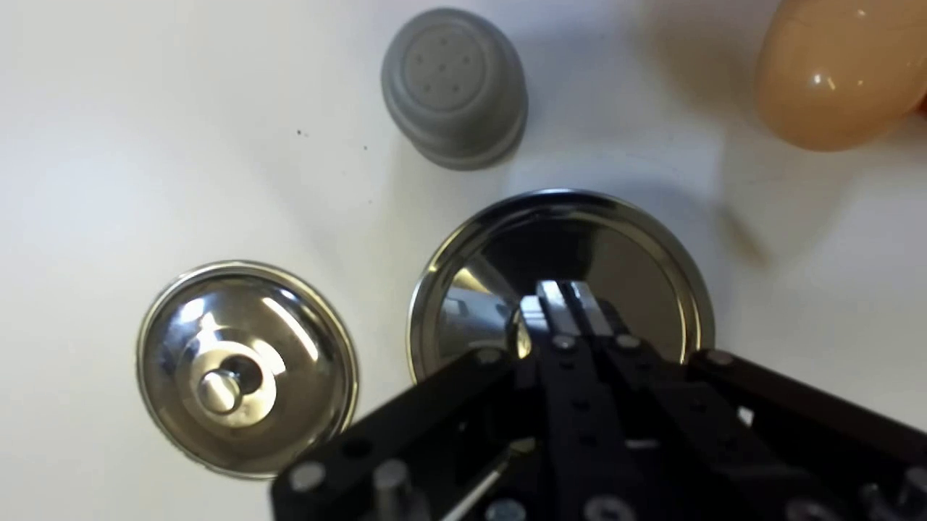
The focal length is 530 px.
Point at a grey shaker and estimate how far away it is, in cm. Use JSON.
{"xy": [455, 87], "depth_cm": 12.1}
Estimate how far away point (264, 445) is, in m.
0.22
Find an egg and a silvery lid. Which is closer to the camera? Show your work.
Egg: pixel (840, 72), depth ~ 14.5 cm
Silvery lid: pixel (637, 260), depth ~ 18.5 cm
Depths: 14.5 < 18.5
Closer: egg
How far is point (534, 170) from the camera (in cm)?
19.2
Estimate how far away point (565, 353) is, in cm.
12.6
